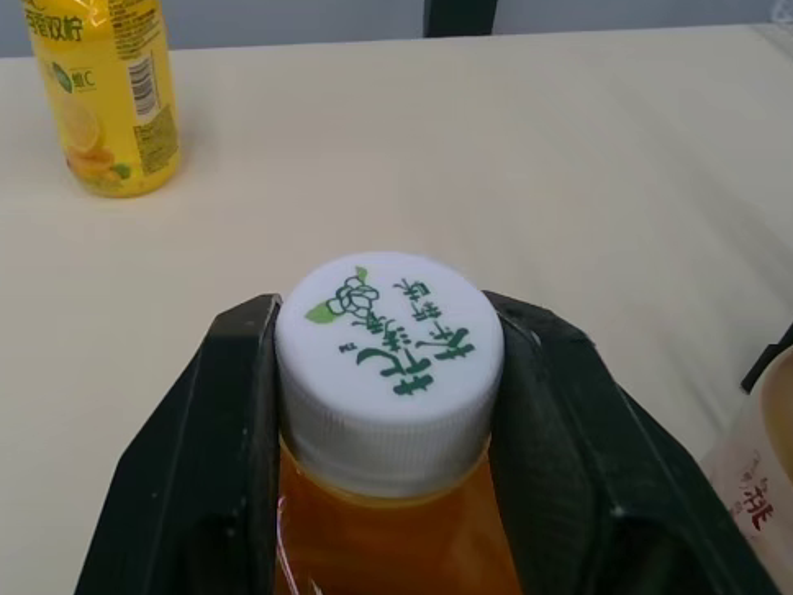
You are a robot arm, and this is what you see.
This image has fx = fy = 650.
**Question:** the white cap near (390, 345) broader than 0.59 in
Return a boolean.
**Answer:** True

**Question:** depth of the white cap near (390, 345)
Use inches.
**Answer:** Around 3 in.

